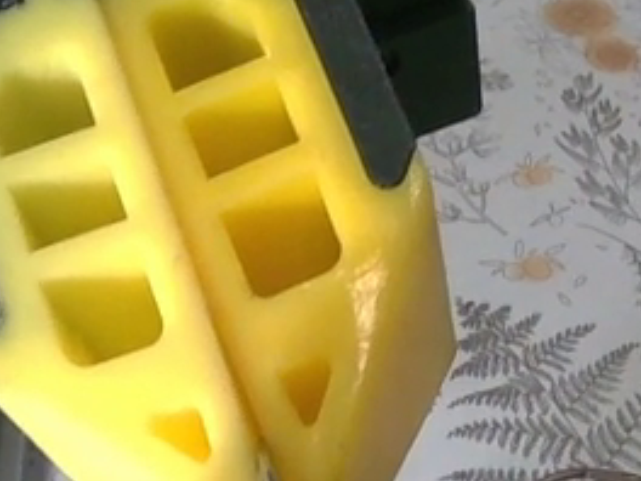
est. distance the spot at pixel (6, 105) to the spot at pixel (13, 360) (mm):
29
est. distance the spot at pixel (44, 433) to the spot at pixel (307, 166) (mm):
37
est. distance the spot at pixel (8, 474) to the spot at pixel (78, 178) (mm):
269
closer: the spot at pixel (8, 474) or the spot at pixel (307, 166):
spot at pixel (307, 166)
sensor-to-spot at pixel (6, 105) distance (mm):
104
